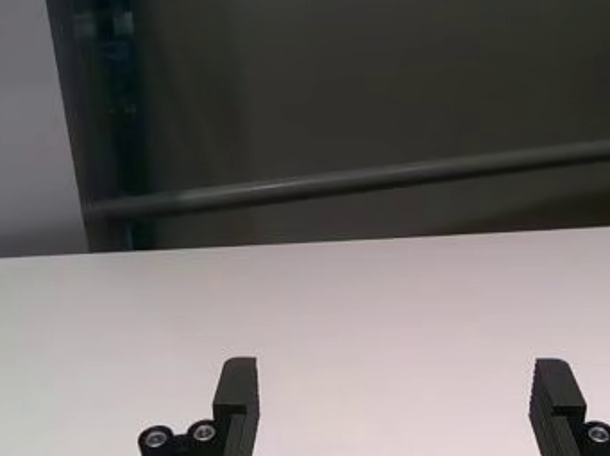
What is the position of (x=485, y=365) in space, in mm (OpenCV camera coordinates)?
(88, 67, 337)

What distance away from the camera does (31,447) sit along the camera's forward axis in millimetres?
304

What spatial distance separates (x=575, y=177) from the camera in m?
0.951

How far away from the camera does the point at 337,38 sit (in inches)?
32.27

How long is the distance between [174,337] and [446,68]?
597 millimetres

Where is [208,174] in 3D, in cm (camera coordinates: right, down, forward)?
(-11.6, -6.6, 86.2)

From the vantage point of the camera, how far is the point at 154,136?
832 millimetres

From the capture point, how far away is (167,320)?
39.3 centimetres

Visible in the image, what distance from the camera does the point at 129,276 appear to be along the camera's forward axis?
0.443 metres

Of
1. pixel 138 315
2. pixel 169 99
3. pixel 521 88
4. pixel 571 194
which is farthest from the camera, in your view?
pixel 571 194

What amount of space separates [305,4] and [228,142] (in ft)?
0.612

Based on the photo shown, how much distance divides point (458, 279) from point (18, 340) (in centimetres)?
24.6

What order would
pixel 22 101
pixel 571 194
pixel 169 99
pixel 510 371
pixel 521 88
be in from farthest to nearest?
1. pixel 571 194
2. pixel 521 88
3. pixel 169 99
4. pixel 22 101
5. pixel 510 371

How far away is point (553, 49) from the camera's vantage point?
2.858ft

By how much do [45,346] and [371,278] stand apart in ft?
0.604

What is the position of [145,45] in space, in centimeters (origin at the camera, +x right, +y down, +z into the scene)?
(-17.7, -20.5, 78.8)

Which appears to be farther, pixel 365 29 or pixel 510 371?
pixel 365 29

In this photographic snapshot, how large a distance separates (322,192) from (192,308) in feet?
1.064

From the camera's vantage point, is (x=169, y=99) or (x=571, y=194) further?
(x=571, y=194)

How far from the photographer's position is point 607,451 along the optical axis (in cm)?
13.2

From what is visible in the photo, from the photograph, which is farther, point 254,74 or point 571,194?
point 571,194

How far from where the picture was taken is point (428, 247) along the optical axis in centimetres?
46.1

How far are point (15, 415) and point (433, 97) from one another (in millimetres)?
667
